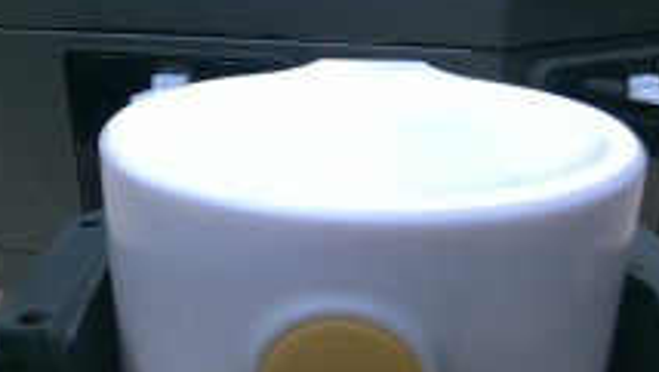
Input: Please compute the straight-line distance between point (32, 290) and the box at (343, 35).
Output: 13.9 centimetres.
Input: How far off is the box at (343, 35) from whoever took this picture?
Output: 19.7 centimetres.
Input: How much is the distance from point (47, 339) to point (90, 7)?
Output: 17.7 centimetres.
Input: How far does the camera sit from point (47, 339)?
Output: 6.7 centimetres.
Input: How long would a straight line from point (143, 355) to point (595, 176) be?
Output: 5.1 centimetres.
